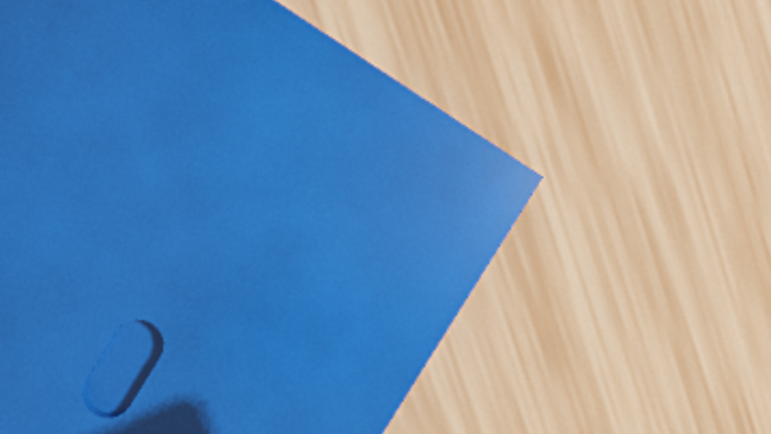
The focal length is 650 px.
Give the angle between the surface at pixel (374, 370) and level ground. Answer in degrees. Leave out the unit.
0
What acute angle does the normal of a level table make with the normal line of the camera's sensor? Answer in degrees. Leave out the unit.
9
